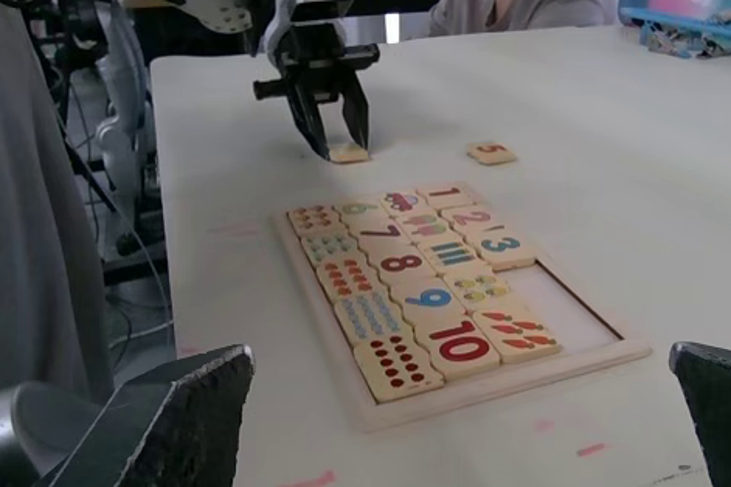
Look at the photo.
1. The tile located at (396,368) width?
The breadth of the tile located at (396,368) is about 2.8 centimetres.
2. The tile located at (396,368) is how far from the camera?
The distance from the camera to the tile located at (396,368) is 24.7 centimetres.
